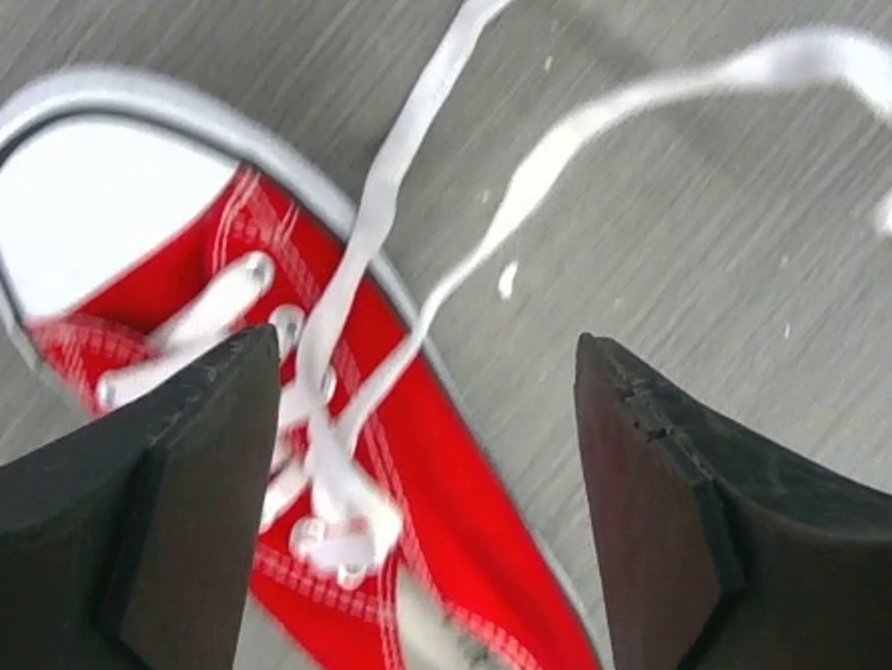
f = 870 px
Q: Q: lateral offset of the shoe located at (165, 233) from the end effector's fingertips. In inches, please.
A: left: 2.6 inches
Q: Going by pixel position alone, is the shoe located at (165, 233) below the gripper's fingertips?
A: no
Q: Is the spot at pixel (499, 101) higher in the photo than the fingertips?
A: yes
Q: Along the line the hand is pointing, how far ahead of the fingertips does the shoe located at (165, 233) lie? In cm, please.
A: 5.8 centimetres
